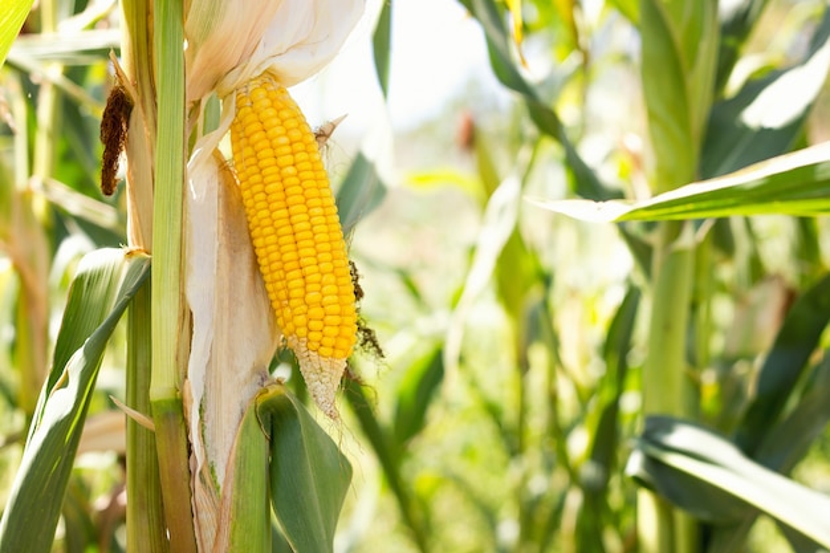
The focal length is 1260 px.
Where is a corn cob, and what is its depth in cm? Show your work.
Pixel: (295, 232)
Endpoints: (257, 78), (334, 415)
Span in pixels = √((334 - 257)² + (415 - 78)²) = 346 px
Real span ≈ 19.5 cm
Depth = focal length × real span / span in pixels = 1260 × 19.5 / 346 = 71.0 cm
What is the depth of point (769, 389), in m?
0.978
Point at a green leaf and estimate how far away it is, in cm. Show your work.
Pixel: (614, 382)
Endpoints: (601, 488), (630, 287)
Span in pixels = √((630 - 601)² + (488 - 287)²) = 203 px
Real span ≈ 18.4 cm
Depth = focal length × real span / span in pixels = 1260 × 18.4 / 203 = 114.2 cm
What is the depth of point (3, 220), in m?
1.024
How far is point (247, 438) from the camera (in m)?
0.694
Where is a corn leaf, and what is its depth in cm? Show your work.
Pixel: (416, 395)
Endpoints: (398, 451), (435, 348)
Span in pixels = √((435 - 398)² + (451 - 348)²) = 109 px
Real span ≈ 11.1 cm
Depth = focal length × real span / span in pixels = 1260 × 11.1 / 109 = 128.3 cm
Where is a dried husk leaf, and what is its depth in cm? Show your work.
Pixel: (222, 326)
Endpoints: (206, 549), (222, 159)
Span in pixels = √((222 - 206)² + (549 - 159)²) = 390 px
Real span ≈ 22.2 cm
Depth = focal length × real span / span in pixels = 1260 × 22.2 / 390 = 71.7 cm
